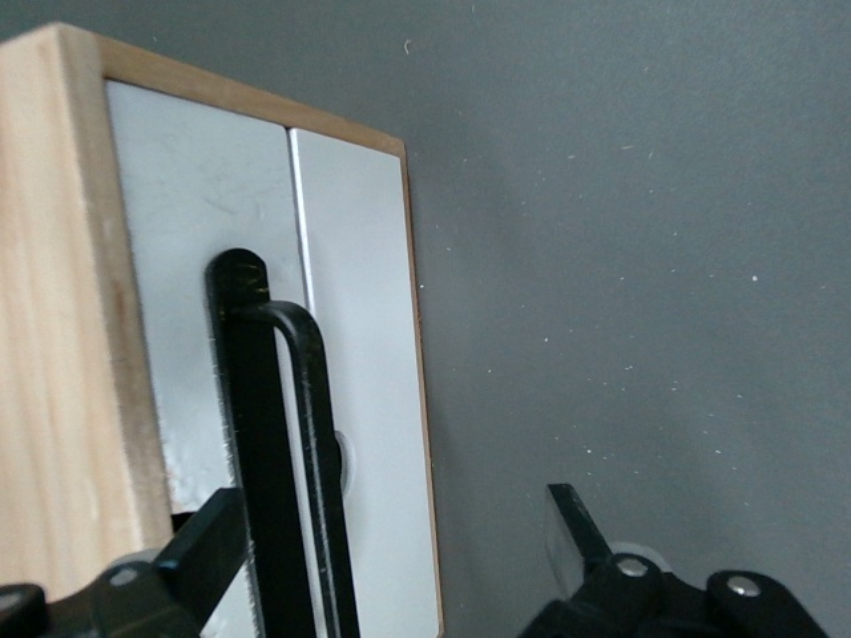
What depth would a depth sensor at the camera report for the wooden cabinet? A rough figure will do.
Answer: It's 16 cm away.
